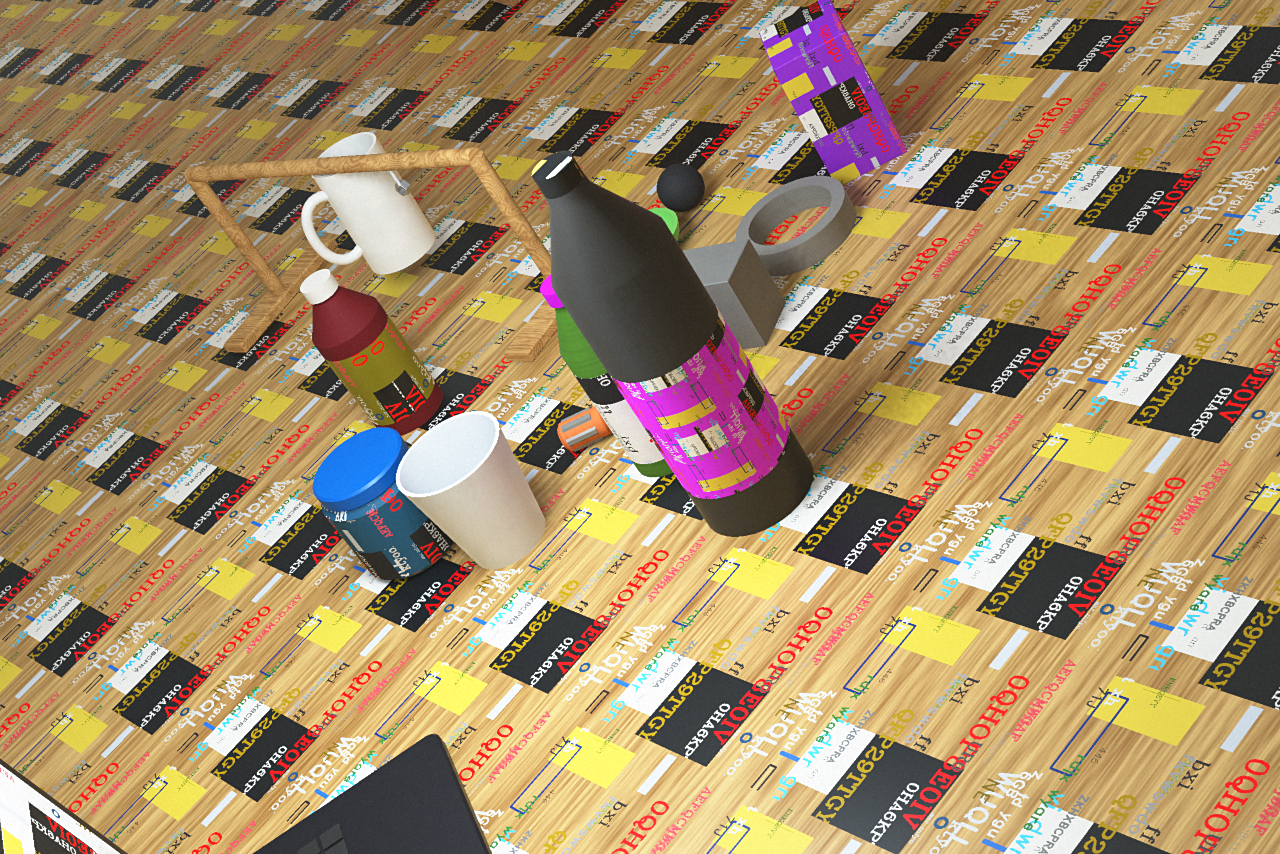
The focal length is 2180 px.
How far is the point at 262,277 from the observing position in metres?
2.18

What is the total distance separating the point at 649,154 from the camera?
6.750 feet

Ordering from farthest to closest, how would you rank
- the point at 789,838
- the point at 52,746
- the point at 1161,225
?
the point at 52,746, the point at 1161,225, the point at 789,838

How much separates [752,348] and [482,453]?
0.23 metres

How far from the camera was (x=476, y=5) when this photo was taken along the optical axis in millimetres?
2533

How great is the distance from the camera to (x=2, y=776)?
4.700ft

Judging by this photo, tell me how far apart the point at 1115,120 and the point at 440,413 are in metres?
0.62

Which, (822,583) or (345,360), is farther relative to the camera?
(345,360)

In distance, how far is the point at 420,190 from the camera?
2242mm

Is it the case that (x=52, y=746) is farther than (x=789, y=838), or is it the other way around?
(x=52, y=746)

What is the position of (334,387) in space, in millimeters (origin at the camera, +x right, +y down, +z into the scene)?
(-283, -37, 2021)

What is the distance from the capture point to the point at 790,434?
5.108 ft

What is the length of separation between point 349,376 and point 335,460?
0.15m

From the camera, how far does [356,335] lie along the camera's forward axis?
1837 mm

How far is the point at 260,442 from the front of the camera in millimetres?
2013

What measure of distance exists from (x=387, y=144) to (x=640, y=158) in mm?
415

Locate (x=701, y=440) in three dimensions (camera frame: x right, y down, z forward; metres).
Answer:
(0.043, 0.009, 1.507)
